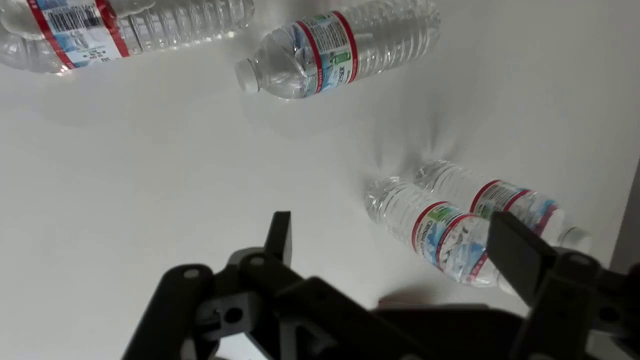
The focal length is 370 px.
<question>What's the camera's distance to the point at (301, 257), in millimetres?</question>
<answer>437 mm</answer>
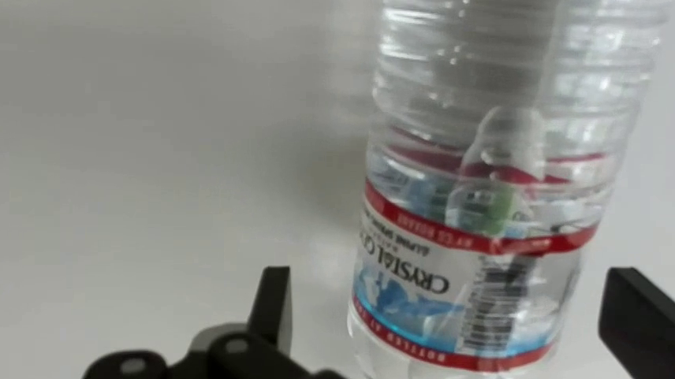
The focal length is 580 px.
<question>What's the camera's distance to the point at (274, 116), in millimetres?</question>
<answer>198 mm</answer>
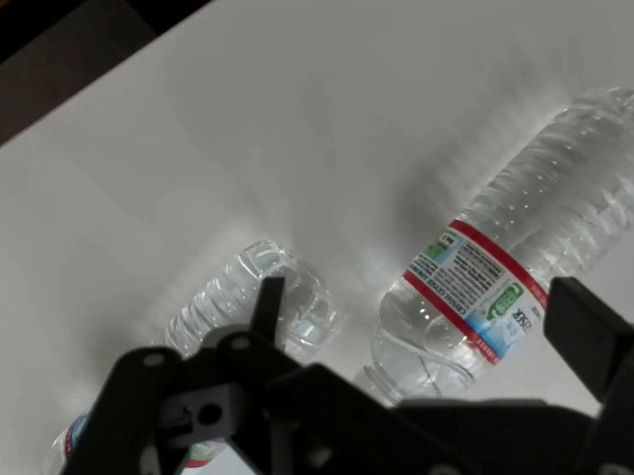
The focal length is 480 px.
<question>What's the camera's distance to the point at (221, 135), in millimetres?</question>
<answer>285 mm</answer>
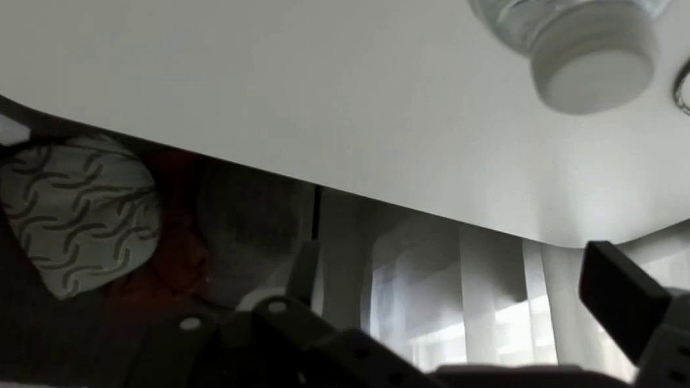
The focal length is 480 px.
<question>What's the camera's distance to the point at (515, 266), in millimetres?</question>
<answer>978 mm</answer>
